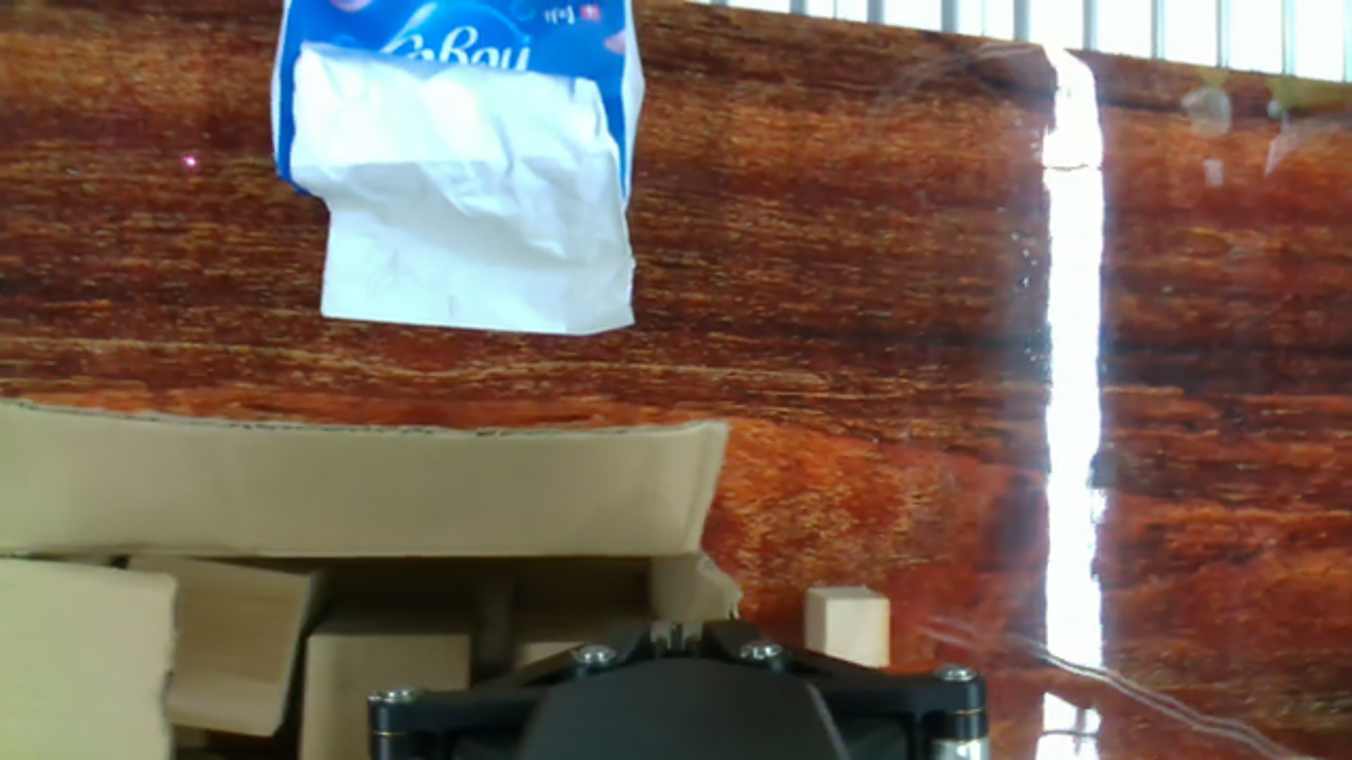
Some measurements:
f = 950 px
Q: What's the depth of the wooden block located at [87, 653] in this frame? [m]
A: Roughly 0.262 m from the viewpoint.
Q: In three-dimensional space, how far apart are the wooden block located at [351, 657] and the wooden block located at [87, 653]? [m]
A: About 0.108 m apart.
